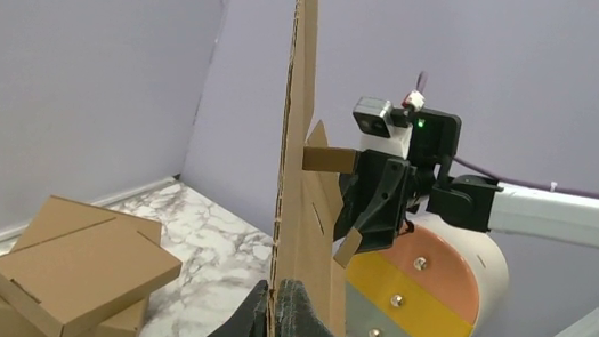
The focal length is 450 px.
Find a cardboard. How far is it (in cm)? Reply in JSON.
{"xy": [65, 282], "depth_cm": 53.5}
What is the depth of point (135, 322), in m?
0.569
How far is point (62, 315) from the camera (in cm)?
49.3
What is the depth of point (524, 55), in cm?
73.3
